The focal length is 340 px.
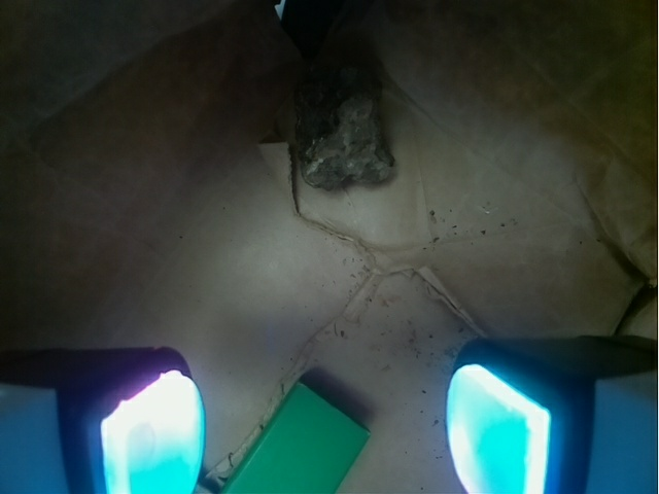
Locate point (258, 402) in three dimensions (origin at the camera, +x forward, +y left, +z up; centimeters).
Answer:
(12.8, 2.1, -5.8)

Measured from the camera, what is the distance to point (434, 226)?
128 millimetres

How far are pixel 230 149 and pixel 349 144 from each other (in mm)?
51

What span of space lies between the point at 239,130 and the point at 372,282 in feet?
0.252

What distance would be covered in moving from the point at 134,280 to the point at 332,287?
0.076 meters

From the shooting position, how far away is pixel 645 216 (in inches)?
4.18

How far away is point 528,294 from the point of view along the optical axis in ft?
0.406

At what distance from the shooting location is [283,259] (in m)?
0.131

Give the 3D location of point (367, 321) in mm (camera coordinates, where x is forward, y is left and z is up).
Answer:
(129, -20, -26)

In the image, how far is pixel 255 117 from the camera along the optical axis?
0.129 m

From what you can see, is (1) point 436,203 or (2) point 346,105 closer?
(2) point 346,105

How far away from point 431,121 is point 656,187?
0.262ft

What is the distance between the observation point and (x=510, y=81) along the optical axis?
111 mm

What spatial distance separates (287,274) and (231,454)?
7.2cm

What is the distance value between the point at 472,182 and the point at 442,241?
0.082 ft

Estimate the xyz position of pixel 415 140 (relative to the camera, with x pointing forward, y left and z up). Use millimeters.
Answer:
(126, -38, 42)

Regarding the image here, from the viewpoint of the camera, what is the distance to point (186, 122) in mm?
117

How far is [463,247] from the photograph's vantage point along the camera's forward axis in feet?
0.418

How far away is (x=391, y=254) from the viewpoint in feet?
0.420

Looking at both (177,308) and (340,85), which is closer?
(340,85)
